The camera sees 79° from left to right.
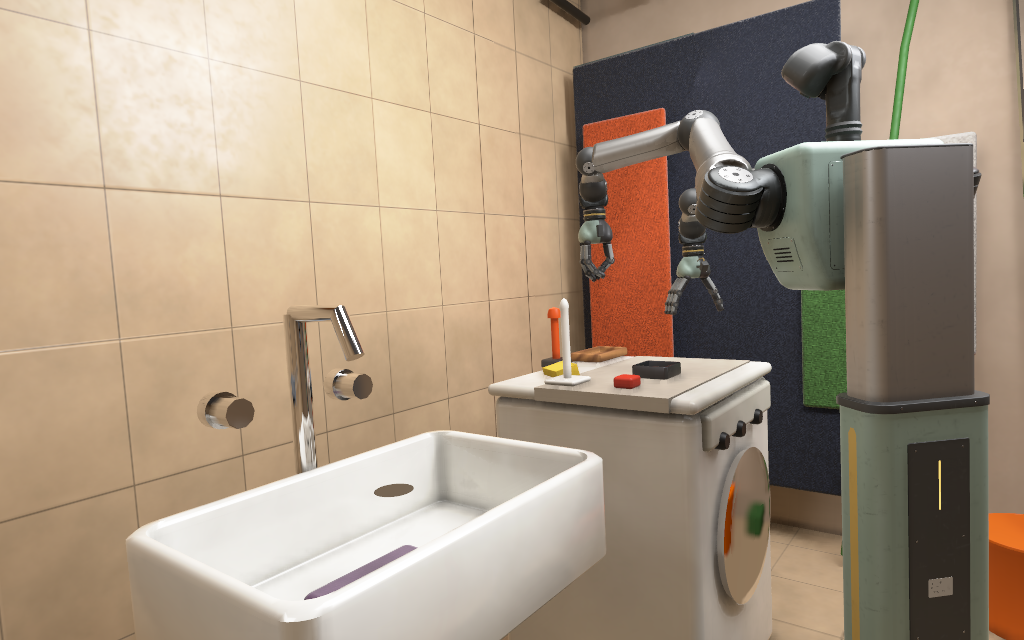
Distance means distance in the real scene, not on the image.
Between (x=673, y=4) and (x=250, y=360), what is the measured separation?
2.44m

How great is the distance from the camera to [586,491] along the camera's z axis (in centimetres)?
117.3

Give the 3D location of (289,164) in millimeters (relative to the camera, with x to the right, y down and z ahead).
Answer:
(-663, -463, 1865)

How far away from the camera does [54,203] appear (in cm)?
139.7

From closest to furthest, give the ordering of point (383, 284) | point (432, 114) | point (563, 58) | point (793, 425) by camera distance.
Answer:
point (383, 284), point (432, 114), point (793, 425), point (563, 58)

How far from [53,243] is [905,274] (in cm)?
171.8

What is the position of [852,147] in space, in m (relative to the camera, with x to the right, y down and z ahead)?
(0.623, -0.316, 1.146)

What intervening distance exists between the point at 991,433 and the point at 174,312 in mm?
2774

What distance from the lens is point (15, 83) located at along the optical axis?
4.400 ft

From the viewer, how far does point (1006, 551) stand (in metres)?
1.87

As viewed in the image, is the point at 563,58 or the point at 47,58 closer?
the point at 47,58

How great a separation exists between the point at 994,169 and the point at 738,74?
3.197 feet

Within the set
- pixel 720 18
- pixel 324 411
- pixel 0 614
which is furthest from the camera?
pixel 720 18

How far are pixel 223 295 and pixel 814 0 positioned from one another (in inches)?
90.97

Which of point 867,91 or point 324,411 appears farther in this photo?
point 867,91

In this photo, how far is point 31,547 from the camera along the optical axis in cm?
136.5

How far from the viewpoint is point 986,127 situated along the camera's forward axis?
2251 millimetres

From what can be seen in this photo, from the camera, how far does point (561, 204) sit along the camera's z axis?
9.998 ft

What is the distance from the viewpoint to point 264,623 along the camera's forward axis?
2.358ft

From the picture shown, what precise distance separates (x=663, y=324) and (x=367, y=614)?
7.045 ft

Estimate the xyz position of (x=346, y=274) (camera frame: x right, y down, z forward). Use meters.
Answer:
(-0.537, -0.148, 2.031)

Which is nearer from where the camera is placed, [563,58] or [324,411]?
[324,411]

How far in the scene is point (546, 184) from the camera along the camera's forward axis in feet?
9.66
